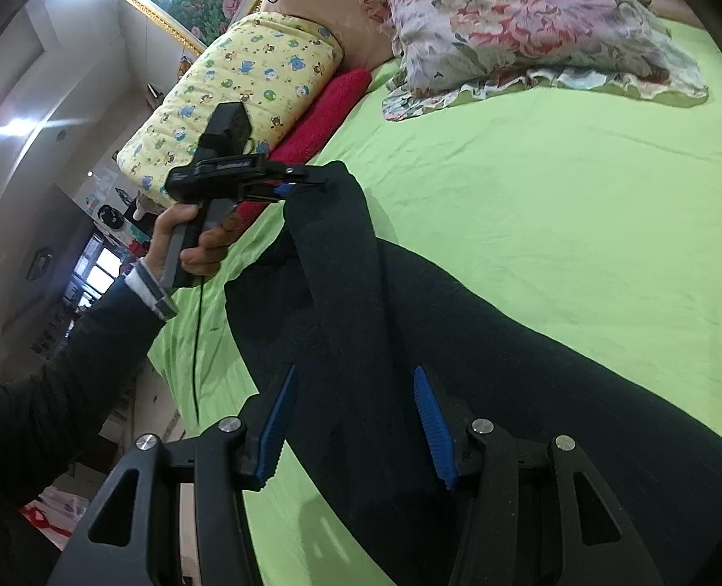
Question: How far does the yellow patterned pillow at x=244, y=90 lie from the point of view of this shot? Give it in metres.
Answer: 0.434 m

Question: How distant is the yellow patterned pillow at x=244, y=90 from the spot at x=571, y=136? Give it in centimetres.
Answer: 54.8 cm

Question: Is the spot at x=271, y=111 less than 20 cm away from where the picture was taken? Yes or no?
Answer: no

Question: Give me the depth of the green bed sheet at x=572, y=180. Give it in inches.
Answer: 6.1 in

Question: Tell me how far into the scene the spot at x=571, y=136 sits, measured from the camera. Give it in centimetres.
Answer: 16.8 cm

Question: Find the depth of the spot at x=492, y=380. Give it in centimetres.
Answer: 11.8 cm

